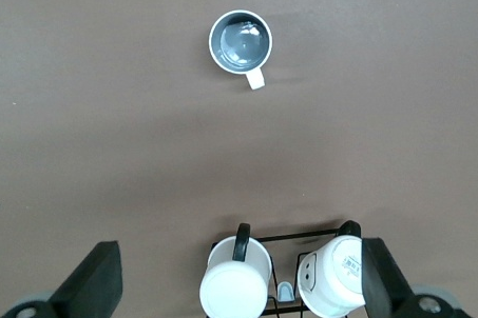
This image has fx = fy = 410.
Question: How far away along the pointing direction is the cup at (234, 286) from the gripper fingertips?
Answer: 33.6 centimeters

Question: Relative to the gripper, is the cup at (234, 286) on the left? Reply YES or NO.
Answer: YES

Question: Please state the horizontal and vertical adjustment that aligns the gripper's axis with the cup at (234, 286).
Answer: 3.0 centimeters left, 22.4 centimeters down

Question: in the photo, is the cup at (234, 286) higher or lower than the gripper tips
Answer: lower

